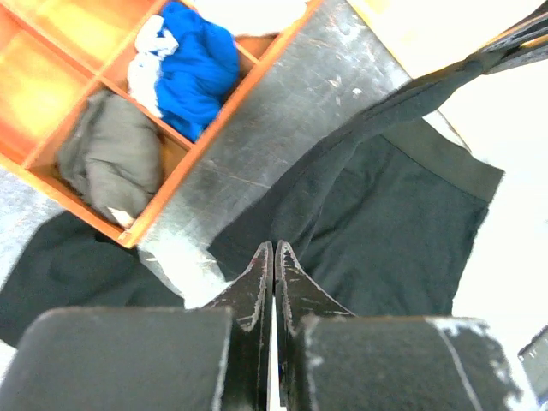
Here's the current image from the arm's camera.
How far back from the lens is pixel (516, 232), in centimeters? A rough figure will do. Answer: 38
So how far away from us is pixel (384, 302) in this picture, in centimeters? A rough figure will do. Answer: 34
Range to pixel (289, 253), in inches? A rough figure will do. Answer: 5
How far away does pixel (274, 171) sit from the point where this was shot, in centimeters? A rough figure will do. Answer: 32
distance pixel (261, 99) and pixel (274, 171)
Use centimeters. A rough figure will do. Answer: 7
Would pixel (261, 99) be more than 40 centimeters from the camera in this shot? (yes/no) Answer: No.
